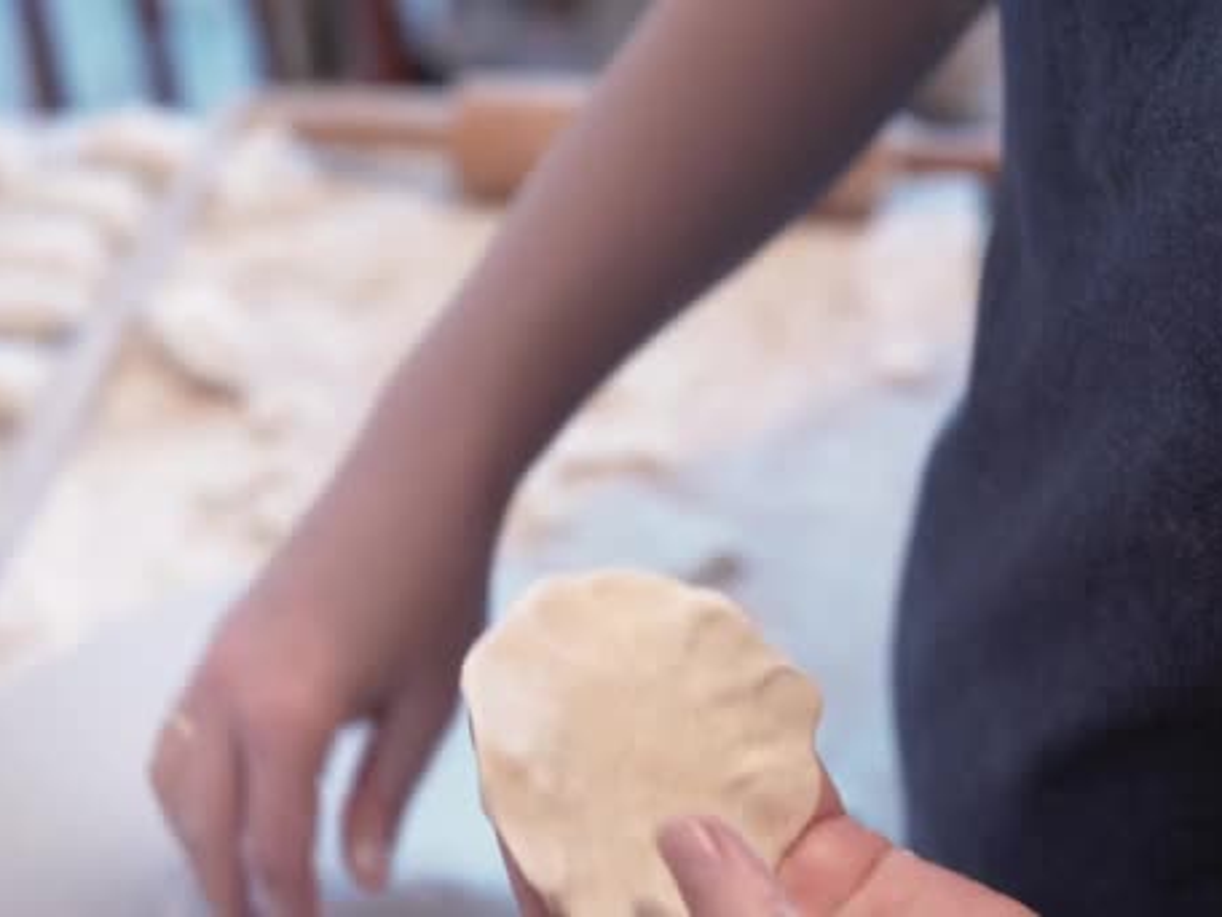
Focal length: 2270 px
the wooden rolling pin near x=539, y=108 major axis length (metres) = 0.43
